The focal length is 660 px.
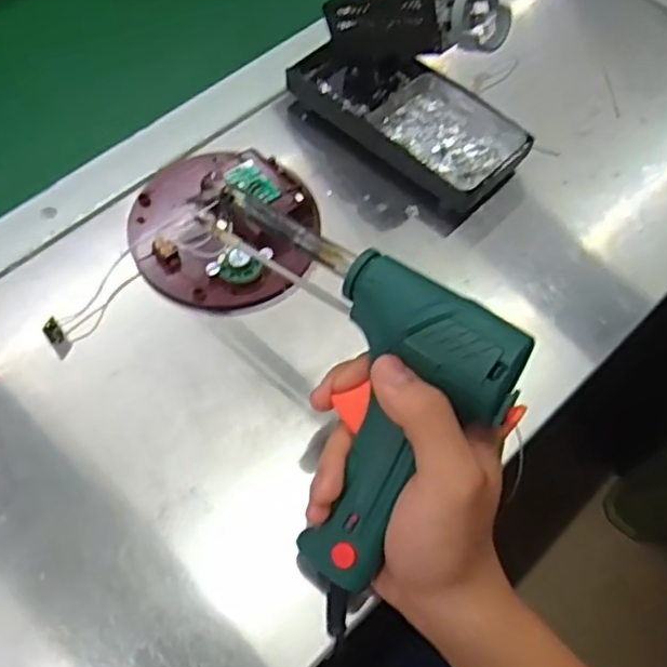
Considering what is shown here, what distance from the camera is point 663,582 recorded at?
1.137 metres

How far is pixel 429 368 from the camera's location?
279mm

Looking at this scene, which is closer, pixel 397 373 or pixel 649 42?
pixel 397 373

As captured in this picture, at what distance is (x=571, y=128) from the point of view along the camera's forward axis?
518 mm

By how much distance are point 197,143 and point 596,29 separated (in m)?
0.316

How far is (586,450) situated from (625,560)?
22.6 cm

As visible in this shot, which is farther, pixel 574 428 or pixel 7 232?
pixel 574 428

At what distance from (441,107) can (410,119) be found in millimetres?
29

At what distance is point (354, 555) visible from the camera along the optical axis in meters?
0.299

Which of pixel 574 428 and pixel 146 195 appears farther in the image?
pixel 574 428

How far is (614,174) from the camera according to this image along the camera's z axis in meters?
0.487

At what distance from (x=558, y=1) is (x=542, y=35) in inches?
0.95

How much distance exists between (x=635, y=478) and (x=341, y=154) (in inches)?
33.81

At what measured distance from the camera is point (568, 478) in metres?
1.182

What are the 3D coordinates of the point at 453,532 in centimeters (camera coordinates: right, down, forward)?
(4.9, 8.1, 26.7)

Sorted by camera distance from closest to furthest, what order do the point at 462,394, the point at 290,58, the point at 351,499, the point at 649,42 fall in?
the point at 462,394
the point at 351,499
the point at 290,58
the point at 649,42

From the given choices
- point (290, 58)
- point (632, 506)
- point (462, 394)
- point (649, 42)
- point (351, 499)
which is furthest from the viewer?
point (632, 506)

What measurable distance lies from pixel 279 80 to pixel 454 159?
0.139m

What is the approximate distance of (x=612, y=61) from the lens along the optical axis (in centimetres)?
52.9

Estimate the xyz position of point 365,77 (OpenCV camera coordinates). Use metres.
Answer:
(0.023, -0.181, 0.481)

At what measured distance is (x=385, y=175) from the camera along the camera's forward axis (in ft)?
1.577

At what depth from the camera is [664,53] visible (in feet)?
1.744

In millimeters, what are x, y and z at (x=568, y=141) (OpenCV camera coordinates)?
(178, -145, 516)
